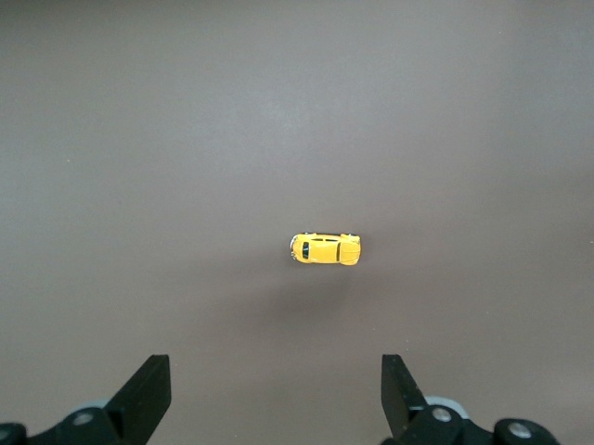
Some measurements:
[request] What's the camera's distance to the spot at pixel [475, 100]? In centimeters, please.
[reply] 55.3
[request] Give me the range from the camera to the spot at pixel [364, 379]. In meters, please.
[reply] 0.622
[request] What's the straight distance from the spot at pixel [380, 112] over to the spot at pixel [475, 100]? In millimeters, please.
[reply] 150
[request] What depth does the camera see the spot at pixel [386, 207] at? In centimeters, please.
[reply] 57.7
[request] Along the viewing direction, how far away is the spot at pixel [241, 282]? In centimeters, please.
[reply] 59.1
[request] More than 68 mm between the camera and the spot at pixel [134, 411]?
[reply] yep
